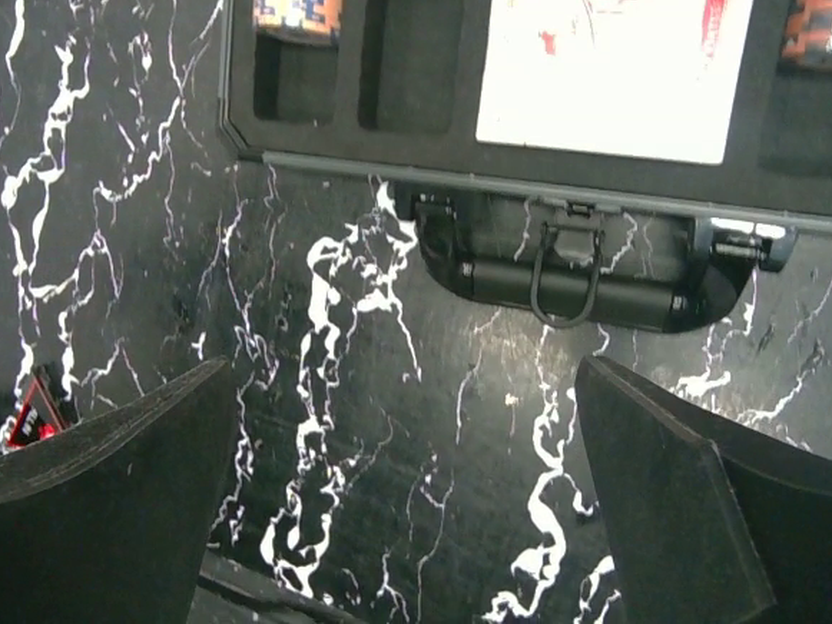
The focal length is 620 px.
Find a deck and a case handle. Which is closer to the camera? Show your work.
Deck: at (617, 59), depth ≈ 22.2 cm
Case handle: at (567, 288), depth ≈ 27.9 cm
Comparison: 22.2 < 27.9
Closer: deck
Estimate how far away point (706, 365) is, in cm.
29.0
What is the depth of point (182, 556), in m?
0.111
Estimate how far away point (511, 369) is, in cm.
31.6
